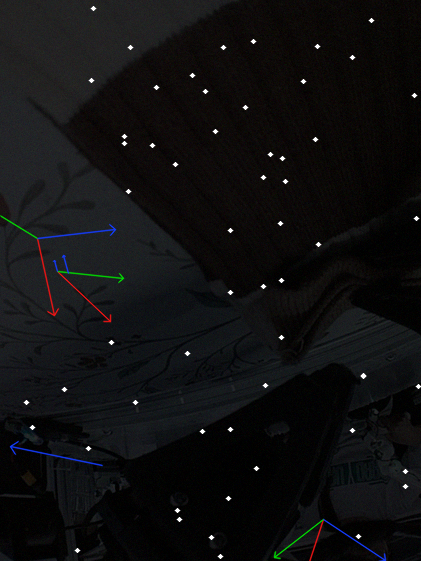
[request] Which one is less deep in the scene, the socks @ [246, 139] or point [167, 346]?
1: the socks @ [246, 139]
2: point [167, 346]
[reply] 1
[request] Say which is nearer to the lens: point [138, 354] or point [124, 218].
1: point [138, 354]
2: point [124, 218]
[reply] 2
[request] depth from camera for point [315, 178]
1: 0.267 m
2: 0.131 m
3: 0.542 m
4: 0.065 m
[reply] 4
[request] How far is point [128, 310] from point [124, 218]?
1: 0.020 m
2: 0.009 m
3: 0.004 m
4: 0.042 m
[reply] 4
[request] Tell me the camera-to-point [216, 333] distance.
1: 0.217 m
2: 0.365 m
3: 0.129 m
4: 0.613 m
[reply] 3
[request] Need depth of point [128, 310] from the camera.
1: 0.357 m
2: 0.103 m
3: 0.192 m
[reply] 2
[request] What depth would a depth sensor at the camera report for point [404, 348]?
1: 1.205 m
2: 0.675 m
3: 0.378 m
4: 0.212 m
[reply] 4
